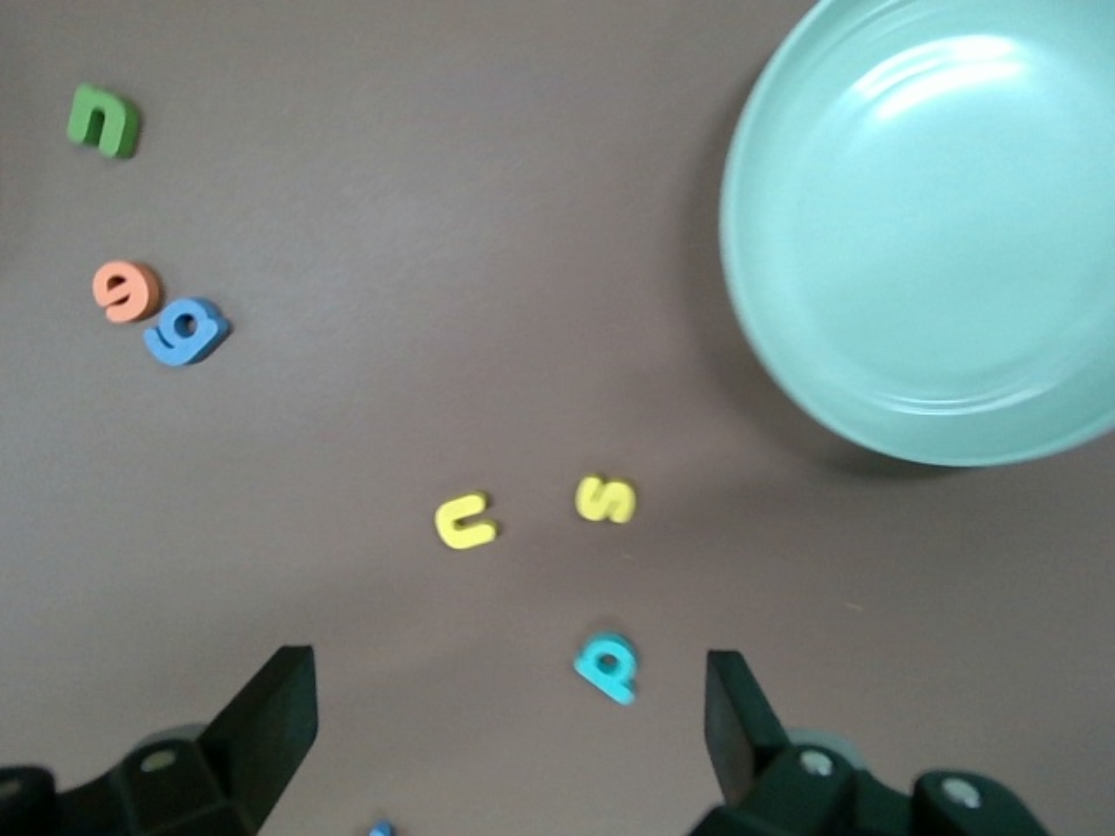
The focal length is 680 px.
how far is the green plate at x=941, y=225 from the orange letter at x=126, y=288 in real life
around 35 cm
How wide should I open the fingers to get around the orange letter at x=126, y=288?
around 3 cm
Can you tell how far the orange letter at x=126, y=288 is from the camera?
around 30 cm
